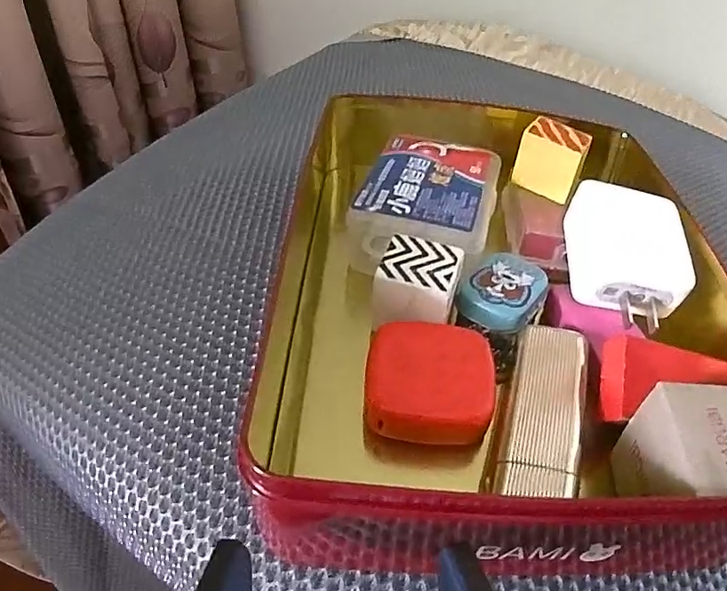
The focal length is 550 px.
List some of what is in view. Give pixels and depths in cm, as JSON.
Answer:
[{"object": "red tin", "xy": [530, 548], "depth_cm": 13.3}, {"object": "teal round tin", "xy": [499, 291], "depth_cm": 20.4}, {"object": "flat red block", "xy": [662, 372], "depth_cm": 16.0}, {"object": "ribbed gold case", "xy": [539, 416], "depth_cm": 16.4}, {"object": "seat", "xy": [102, 397], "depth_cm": 20.3}, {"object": "blue-and-red box", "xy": [427, 193], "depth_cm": 23.3}]

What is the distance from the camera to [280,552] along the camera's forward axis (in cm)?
15.3

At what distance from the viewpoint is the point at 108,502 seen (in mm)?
183

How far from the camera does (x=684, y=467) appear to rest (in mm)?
126

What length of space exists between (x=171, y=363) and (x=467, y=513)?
0.471 ft

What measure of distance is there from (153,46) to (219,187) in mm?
454

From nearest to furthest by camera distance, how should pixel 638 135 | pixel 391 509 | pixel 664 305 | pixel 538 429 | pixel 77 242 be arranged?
1. pixel 391 509
2. pixel 538 429
3. pixel 664 305
4. pixel 77 242
5. pixel 638 135

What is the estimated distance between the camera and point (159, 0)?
1.980 ft

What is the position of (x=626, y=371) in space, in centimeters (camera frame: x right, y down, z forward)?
(8.4, 2.1, 16.0)

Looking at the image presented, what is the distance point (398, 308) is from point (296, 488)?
93 millimetres

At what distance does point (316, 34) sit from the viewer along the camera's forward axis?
0.701 m

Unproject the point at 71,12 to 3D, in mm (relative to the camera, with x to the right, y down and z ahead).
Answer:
(-323, -346, 509)

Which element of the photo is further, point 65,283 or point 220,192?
point 220,192

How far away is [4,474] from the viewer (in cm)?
26.9

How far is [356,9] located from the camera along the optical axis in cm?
64.7

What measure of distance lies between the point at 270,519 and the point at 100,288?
172mm

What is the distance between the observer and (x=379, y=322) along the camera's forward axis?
205 millimetres

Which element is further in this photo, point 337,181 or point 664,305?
point 337,181
